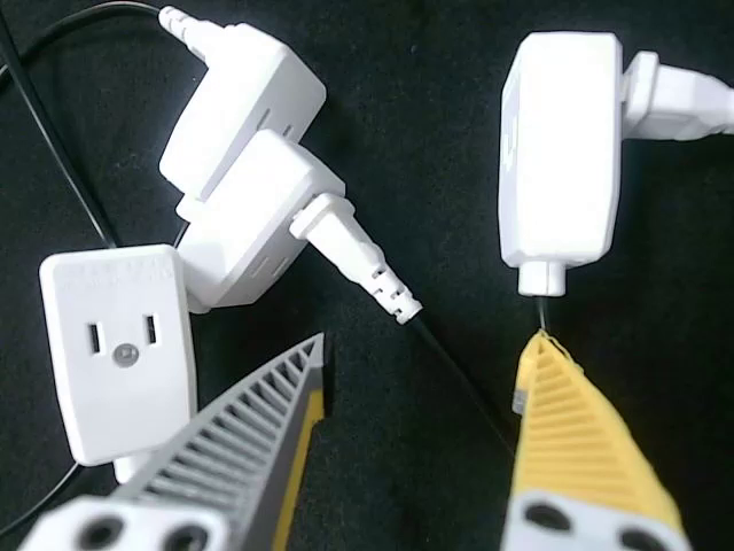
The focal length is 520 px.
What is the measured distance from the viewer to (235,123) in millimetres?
139

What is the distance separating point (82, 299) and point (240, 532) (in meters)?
0.070

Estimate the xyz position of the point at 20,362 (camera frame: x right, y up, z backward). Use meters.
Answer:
(-0.122, -0.034, -0.191)

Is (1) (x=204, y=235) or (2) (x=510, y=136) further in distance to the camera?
(1) (x=204, y=235)

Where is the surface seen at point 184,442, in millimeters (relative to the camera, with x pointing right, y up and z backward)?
(-29, -30, -90)

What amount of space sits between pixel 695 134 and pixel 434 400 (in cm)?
8.8

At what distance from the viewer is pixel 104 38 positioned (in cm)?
19.8

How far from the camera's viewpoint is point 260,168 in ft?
0.439

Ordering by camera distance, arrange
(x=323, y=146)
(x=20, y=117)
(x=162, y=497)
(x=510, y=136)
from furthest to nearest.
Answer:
(x=20, y=117)
(x=323, y=146)
(x=510, y=136)
(x=162, y=497)

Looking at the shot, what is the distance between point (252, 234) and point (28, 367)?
11.6 cm

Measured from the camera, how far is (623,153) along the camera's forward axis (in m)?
0.132

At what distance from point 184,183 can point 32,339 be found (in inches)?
3.85

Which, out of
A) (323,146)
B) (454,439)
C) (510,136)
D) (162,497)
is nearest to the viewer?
(162,497)

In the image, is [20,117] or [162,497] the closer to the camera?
[162,497]

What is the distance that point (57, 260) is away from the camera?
0.384 ft

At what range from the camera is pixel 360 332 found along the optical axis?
149mm

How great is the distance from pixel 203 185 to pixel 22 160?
0.365 feet

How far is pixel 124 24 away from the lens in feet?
0.640

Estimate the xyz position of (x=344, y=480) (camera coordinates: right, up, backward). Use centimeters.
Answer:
(-0.3, -5.8, -14.5)

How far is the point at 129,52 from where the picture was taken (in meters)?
0.192

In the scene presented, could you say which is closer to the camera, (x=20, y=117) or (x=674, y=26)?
(x=674, y=26)

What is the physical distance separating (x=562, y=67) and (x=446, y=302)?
63mm

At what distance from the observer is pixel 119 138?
0.619 feet
